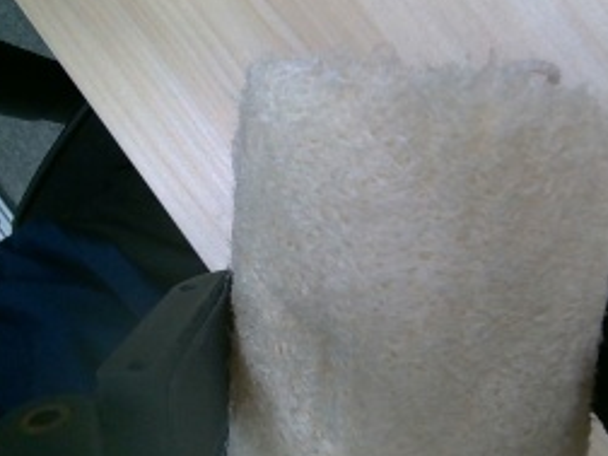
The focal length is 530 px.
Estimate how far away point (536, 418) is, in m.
0.08
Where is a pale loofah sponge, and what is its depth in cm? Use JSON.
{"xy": [428, 177], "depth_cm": 6.5}
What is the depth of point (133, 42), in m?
0.20
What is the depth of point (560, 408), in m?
0.08
